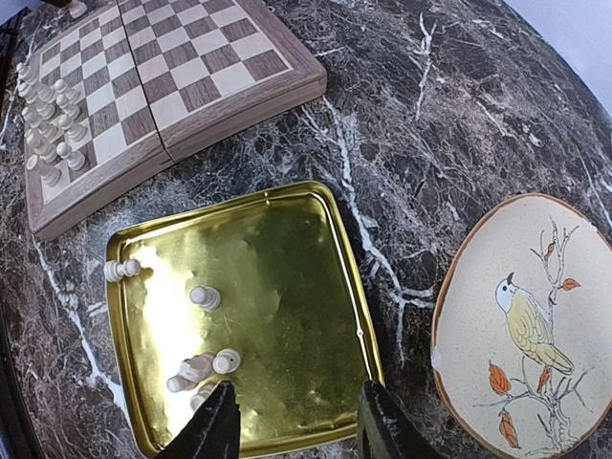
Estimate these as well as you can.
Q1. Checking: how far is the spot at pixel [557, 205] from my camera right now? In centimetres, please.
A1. ~20.3 centimetres

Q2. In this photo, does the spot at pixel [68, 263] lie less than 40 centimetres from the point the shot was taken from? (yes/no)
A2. yes

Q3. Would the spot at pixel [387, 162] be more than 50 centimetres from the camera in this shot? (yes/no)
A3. no

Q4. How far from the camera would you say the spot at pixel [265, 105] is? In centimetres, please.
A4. ~24.5 centimetres

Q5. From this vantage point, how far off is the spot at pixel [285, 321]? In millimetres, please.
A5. ~211 millimetres

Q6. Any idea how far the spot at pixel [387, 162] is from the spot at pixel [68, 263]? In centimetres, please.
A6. ~27.8 centimetres

